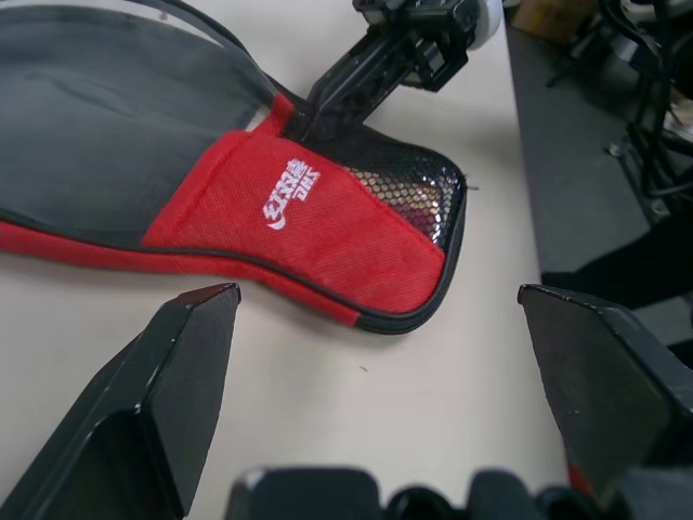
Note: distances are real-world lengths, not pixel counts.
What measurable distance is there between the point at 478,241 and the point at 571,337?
152mm

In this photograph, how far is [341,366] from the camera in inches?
6.52

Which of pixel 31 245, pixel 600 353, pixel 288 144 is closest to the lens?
pixel 600 353

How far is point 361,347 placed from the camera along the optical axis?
17.3cm

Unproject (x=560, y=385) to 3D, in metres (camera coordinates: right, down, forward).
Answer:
(0.044, 0.025, 0.086)

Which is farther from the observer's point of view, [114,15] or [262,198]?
[114,15]

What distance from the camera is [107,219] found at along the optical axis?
170mm

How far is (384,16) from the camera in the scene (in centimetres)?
20.2

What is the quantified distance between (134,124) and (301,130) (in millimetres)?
80

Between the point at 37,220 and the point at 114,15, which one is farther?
the point at 114,15

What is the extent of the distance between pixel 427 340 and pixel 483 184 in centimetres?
12.0

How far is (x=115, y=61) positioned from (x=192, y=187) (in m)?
0.11

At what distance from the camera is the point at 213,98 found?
0.23 meters

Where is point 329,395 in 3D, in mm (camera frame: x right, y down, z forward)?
(-6, 50, 157)

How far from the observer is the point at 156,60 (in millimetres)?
231

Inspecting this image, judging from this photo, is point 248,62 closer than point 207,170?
No

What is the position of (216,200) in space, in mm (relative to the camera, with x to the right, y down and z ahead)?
(-53, -24, 173)

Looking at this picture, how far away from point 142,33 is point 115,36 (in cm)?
1.4

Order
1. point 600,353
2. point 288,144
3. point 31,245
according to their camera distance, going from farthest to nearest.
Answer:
1. point 288,144
2. point 31,245
3. point 600,353

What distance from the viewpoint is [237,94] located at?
0.23 meters

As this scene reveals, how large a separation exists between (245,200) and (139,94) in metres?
0.10

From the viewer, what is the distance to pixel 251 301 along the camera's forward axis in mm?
173

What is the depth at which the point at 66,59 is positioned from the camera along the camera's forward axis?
0.702ft
